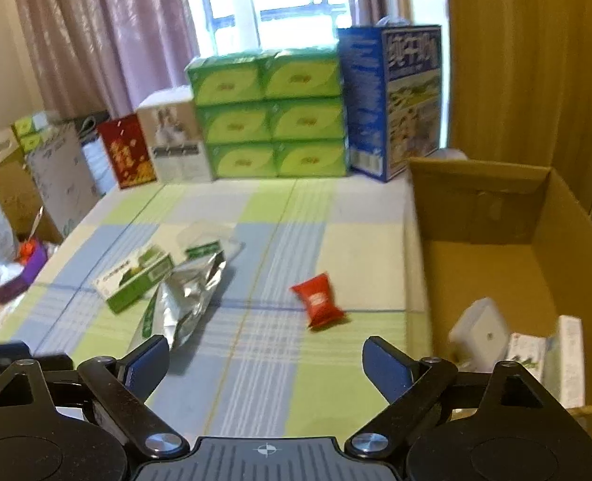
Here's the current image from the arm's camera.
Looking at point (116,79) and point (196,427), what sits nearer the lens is point (196,427).
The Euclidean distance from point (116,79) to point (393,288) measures 1618mm.
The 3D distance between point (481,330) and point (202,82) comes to 565mm.
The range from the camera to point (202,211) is 618mm.
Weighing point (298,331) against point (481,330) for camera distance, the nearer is point (481,330).
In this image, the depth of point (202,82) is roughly 565mm.
